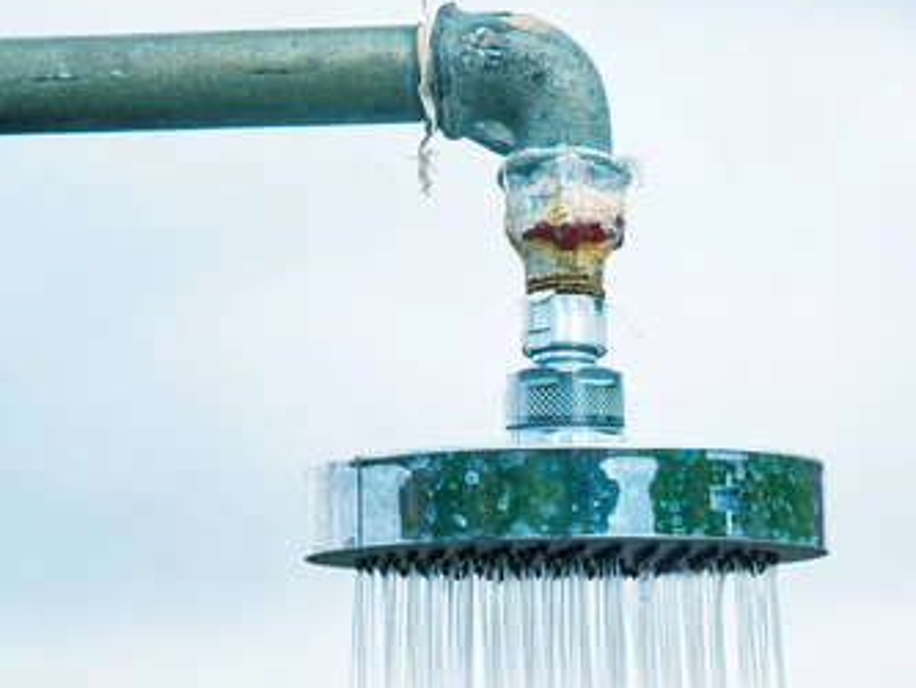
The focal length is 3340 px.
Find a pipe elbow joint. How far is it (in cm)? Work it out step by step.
Pixel: (515, 83)
Endpoints: (430, 45), (612, 133)
Span in the image = sqrt((612 - 430)**2 + (133 - 45)**2) = 202 px
Real span ~ 5.1 cm
Distance = focal length * real span / span in the image = 3340 * 5.1 / 202 = 84.3 cm
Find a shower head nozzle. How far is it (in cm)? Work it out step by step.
Pixel: (568, 510)
Endpoints: (309, 516), (821, 504)
Span in the image = sqrt((821 - 309)**2 + (516 - 504)**2) = 512 px
Real span ~ 12.0 cm
Distance = focal length * real span / span in the image = 3340 * 12.0 / 512 = 78.3 cm
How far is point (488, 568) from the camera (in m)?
0.804
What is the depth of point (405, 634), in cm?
81.9
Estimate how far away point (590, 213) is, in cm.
83.2
